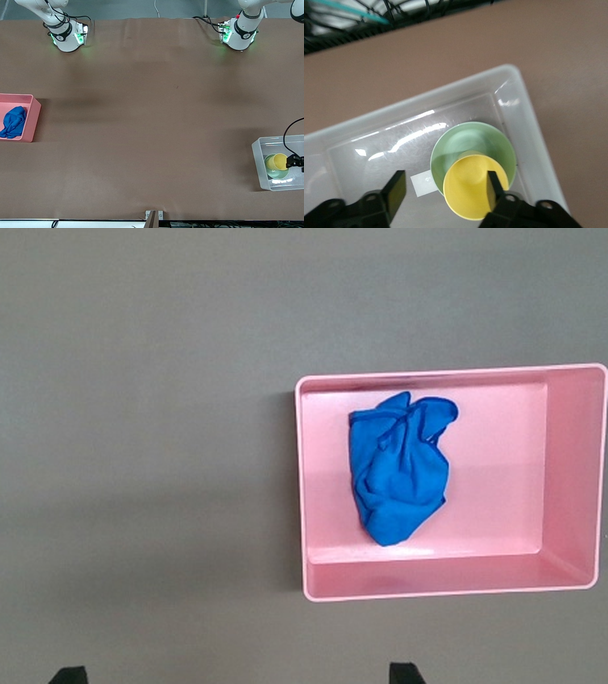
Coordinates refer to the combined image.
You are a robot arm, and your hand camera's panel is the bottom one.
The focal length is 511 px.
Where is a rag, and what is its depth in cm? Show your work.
Position in the image: (399, 469)
Opposite edges: (385, 546), (406, 392)
Apparent size = √((406 - 385)² + (546 - 392)²) = 155 px
Actual size ≈ 18.7 cm
Distance = focal length × actual size / apparent size = 511 × 18.7 / 155 = 61.6 cm
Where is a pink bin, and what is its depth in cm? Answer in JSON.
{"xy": [441, 591], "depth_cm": 56.4}
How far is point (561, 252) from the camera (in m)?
0.589
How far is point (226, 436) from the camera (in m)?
0.627
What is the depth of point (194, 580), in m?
0.659
